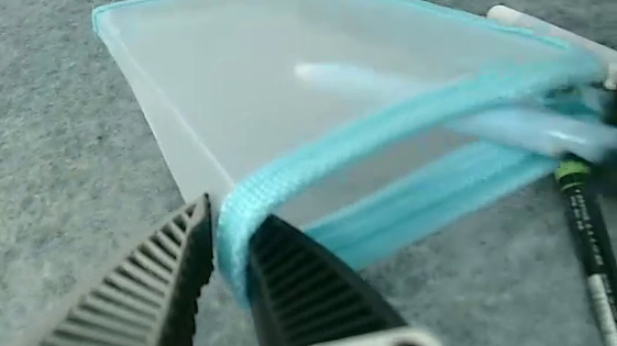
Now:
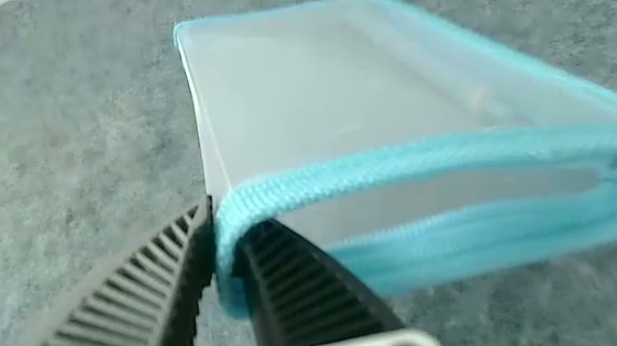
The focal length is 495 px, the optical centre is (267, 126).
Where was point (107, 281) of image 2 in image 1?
on the gripper
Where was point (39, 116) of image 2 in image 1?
out of view
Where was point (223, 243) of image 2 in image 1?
moved
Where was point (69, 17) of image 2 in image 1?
out of view
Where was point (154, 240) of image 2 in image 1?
on the gripper
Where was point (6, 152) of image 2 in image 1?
out of view
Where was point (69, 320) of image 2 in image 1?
on the gripper
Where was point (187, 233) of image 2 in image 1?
on the gripper
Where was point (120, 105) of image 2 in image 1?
out of view
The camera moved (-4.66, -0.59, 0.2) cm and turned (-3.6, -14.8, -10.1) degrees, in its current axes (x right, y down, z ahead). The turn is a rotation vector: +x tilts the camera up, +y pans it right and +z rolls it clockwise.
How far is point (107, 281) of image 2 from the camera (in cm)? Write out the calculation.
Match in image 1: it moves with the camera, so can't triangulate
Depth ~ 9.5 cm
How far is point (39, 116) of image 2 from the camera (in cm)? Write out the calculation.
Match in image 1: out of view, so can't triangulate
Depth ~ 29.4 cm
